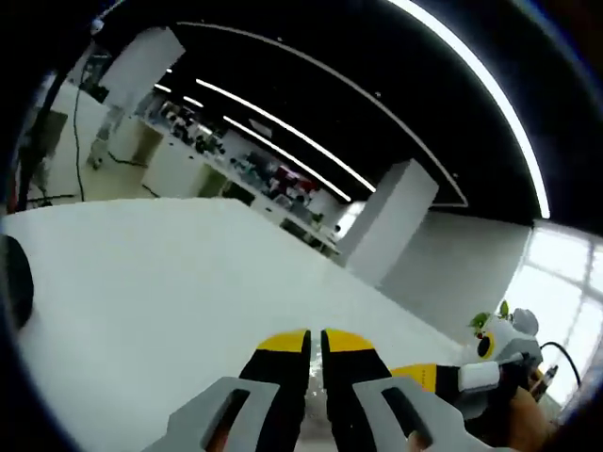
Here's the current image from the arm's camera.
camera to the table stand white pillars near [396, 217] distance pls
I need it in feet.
8.9 feet
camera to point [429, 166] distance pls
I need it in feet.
8.7 feet
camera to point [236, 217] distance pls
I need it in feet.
1.7 feet
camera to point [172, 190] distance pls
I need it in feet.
6.5 feet
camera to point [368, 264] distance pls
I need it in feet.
9.0 feet
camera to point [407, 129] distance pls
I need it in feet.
7.2 feet
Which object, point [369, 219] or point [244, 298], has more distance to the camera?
point [369, 219]
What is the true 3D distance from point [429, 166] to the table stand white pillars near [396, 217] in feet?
3.5 feet
